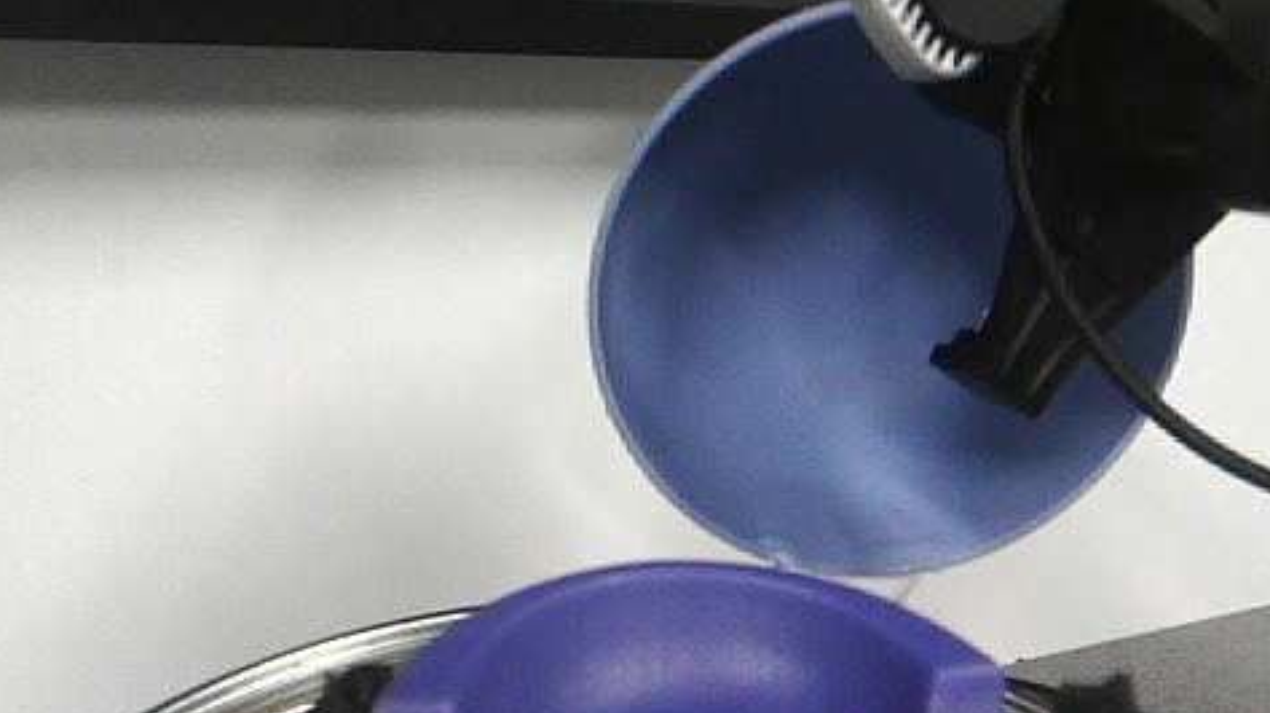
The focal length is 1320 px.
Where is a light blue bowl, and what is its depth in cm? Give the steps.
Position in the image: (805, 231)
Endpoints: (700, 72), (949, 565)
Size in the image = √((949 - 700)² + (565 - 72)²) = 552 px
Real size ≈ 13.7 cm
Depth = focal length · real size / size in the image = 1320 · 13.7 / 552 = 32.8 cm
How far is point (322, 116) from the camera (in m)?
0.44
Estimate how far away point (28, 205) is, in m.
0.41
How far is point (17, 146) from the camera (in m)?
0.41
